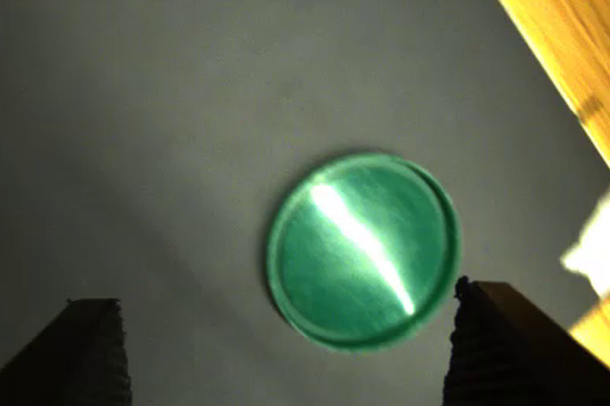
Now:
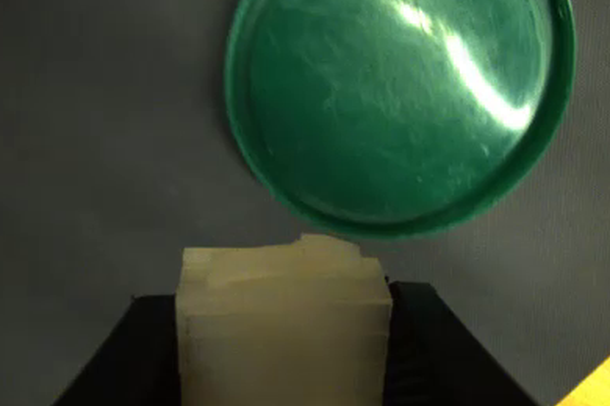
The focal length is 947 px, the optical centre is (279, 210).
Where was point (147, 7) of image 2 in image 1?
[176, 147]
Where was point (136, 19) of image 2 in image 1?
[168, 155]
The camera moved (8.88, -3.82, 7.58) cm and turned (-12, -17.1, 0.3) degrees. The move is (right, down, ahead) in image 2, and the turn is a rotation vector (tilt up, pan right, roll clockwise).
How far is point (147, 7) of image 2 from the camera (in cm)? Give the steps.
In image 1: (176, 147)
Lens distortion: small
Corrected for the turn = (176, 147) rotated by (12, 17.1, -0.3) degrees = (463, -62)
Parallax in x = 463 - 147 = 316 px
Pixels from centre = 463 - 279 = 184 px
Depth = (focal length * move right - pixels from centre * move ahead) / parallax = (947 * 8.88 - 184 * 7.58) / 316 = (8409.36 - 1394.72) / 316 = 7014.64 / 316 = 22.2 cm
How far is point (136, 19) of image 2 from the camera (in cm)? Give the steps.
In image 1: (168, 155)
Lens distortion: small
Corrected for the turn = (168, 155) rotated by (12, 17.1, -0.3) degrees = (454, -53)
Parallax in x = 454 - 136 = 318 px
Pixels from centre = 454 - 279 = 175 px
Depth = (focal length * move right - pixels from centre * move ahead) / parallax = (947 * 8.88 - 175 * 7.58) / 318 = (8409.36 - 1326.5) / 318 = 7082.86 / 318 = 22.3 cm
